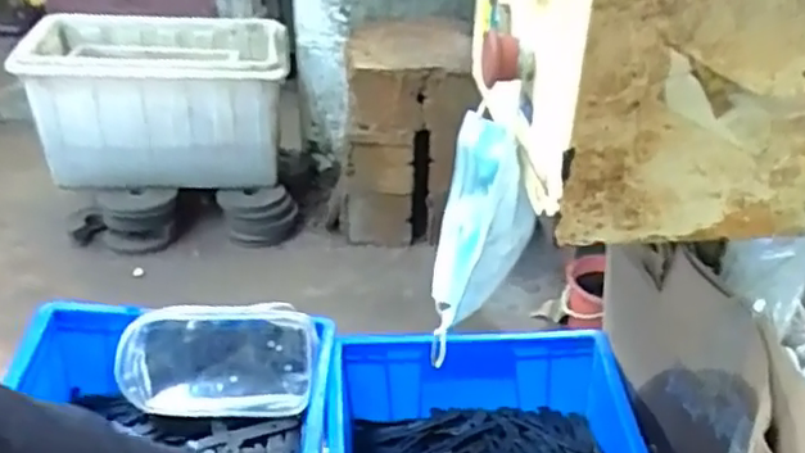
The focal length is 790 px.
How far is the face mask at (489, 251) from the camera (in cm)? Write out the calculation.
Edge pixels: (484, 105), (437, 367)
True span ≈ 21.3 cm
Span in pixels = √((484 − 437)² + (367 − 105)²) = 266 px
Distance = focal length × true span ÷ span in pixels = 790 × 21.3 ÷ 266 = 63.3 cm
